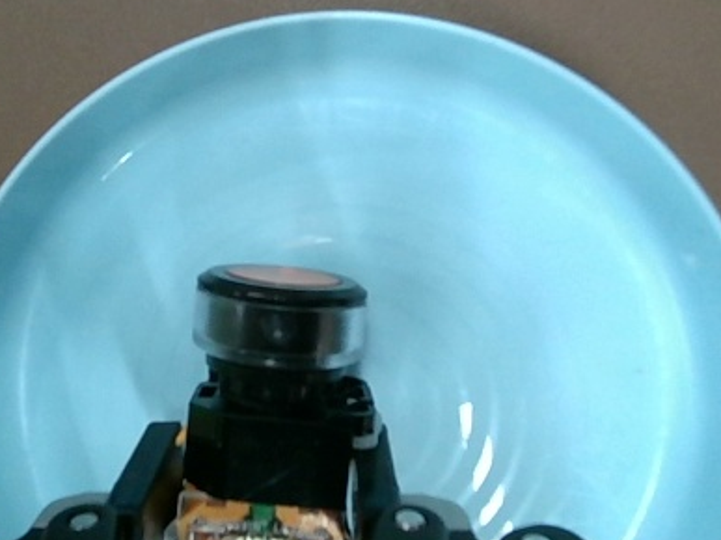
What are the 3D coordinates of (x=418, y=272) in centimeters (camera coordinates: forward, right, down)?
(16.8, 1.3, 0.0)

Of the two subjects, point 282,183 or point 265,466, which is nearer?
point 265,466

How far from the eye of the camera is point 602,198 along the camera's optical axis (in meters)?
0.162

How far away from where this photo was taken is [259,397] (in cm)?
14.4

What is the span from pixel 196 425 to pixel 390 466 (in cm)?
3.9

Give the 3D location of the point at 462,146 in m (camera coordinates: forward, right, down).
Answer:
(0.161, 0.022, -0.028)

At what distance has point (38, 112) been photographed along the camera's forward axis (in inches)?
6.48

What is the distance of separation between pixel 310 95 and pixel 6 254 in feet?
0.250

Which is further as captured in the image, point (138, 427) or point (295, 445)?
point (138, 427)

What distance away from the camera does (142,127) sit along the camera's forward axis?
0.155m

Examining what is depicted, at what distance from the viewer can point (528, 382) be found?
0.567 ft

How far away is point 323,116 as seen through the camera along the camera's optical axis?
15.9 centimetres

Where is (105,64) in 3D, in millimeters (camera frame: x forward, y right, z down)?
(163, -60, -48)

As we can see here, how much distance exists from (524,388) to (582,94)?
0.069 metres

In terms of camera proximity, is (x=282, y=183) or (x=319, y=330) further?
(x=282, y=183)

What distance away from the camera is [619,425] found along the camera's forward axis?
17.4cm

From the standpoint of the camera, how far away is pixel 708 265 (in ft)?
0.525

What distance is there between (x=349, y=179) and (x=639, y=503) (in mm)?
102

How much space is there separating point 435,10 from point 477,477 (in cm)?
11.0

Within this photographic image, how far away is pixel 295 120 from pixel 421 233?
0.127 feet

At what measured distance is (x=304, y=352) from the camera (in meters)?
0.142
